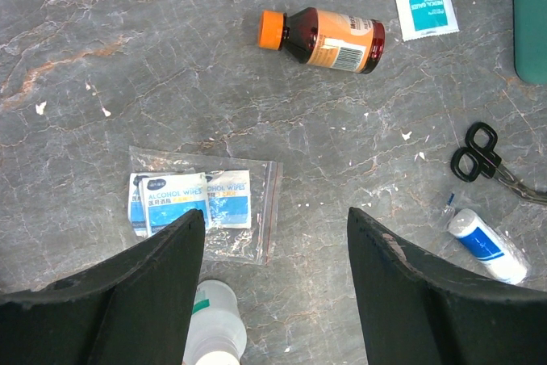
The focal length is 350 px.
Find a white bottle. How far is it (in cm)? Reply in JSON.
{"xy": [481, 240], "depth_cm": 32.1}
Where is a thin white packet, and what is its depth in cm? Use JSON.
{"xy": [426, 14], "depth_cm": 33.3}
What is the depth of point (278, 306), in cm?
31.2
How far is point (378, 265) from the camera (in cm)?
10.1
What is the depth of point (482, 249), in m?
0.325
